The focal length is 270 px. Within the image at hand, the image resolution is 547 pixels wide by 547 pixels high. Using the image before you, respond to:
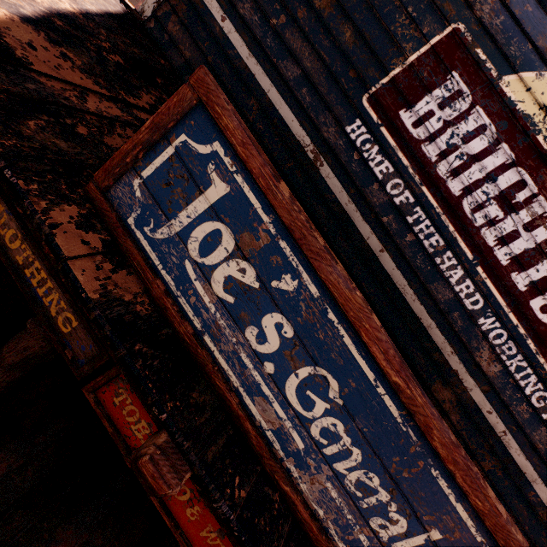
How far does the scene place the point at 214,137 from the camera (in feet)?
4.21

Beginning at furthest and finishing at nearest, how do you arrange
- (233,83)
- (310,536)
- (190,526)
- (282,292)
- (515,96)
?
1. (233,83)
2. (515,96)
3. (190,526)
4. (310,536)
5. (282,292)

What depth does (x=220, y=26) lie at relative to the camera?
3.14 metres

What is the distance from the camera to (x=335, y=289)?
1215 mm

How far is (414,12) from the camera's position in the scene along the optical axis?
2689 millimetres

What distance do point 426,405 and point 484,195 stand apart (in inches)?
99.6

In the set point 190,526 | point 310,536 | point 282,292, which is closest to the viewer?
point 282,292

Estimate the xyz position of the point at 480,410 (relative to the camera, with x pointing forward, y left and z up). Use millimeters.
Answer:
(3006, -2278, -1508)

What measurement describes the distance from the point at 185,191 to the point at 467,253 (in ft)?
9.47

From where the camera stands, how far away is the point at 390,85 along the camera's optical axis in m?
2.83

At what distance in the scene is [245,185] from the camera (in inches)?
50.3

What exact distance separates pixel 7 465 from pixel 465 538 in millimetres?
3785

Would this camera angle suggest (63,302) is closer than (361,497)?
No

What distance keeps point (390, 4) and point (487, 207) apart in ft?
7.38

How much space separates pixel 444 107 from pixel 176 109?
2751mm

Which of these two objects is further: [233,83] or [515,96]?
[233,83]

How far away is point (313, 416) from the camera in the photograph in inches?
52.9

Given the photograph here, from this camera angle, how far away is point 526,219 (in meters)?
2.69

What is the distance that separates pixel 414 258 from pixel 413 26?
231 cm

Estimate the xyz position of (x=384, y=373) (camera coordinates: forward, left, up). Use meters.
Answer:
(1.22, -0.49, -0.45)

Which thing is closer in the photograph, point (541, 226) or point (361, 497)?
point (361, 497)

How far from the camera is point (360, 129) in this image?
9.66 ft

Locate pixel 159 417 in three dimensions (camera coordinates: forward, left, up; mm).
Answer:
(1204, 502, -634)
